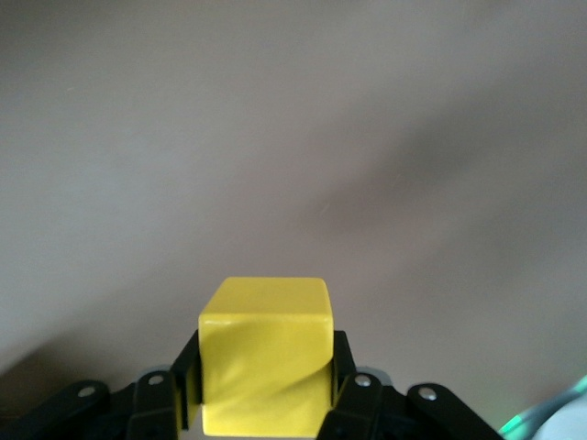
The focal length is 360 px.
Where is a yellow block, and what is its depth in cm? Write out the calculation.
Position in the image: (266, 329)
Edge pixels: (201, 357), (331, 357)
Apparent span = 331 - 201 = 130 px
Real span ~ 4.9 cm
Distance from the camera = focal length * real span / apparent span = 360 * 4.9 / 130 = 13.6 cm
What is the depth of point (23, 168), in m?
0.426
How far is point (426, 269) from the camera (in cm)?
49.1
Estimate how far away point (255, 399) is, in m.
0.133
